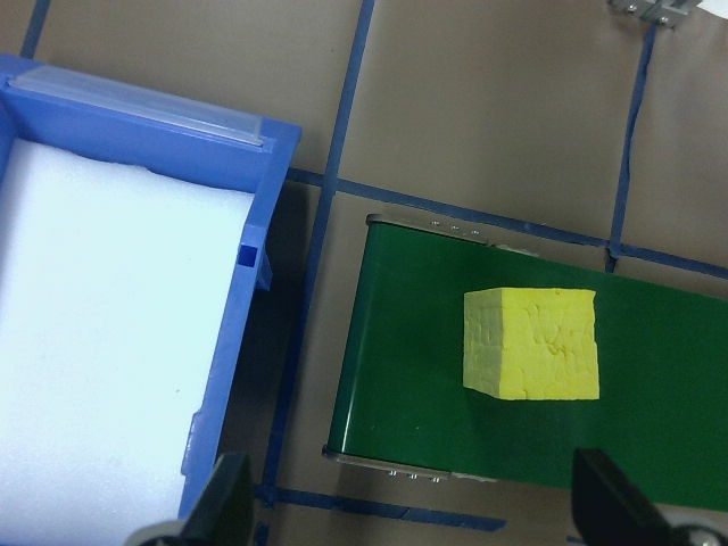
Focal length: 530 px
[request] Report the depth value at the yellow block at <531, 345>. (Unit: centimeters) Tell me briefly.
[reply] Looks like 30.2 centimetres.
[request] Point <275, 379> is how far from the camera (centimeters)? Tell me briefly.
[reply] Depth: 40.2 centimetres.
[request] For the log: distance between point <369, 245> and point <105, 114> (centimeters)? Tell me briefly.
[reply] Best guess: 18.8 centimetres.
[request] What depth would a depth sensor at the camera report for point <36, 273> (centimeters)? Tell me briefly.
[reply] Somewhere near 35.9 centimetres.
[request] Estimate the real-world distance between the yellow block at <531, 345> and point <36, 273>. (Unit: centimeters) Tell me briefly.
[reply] About 32.8 centimetres.
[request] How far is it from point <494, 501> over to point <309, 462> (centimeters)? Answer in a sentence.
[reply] It comes to 14.8 centimetres.
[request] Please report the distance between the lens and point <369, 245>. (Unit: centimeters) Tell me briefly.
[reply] Somewhere near 35.8 centimetres.
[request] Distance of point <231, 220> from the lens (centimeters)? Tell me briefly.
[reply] About 37.9 centimetres from the camera.
